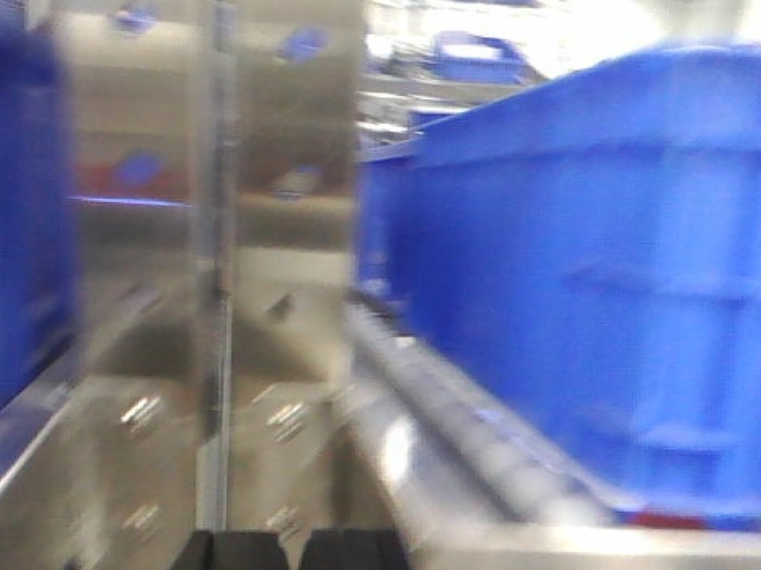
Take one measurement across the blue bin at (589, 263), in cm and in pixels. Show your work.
Actual size ≈ 15.6 cm
Edges: (589, 69), (589, 469)
Size in pixels = 469 - 69 = 400 px
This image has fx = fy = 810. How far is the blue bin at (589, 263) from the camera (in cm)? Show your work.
Depth = focal length × actual size / size in pixels = 810 × 15.6 / 400 = 31.6 cm
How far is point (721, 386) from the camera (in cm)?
28.2
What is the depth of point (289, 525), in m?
0.389
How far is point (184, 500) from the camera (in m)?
0.330
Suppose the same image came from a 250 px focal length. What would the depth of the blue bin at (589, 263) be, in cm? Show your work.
Depth = focal length × actual size / size in pixels = 250 × 15.6 / 400 = 9.8 cm
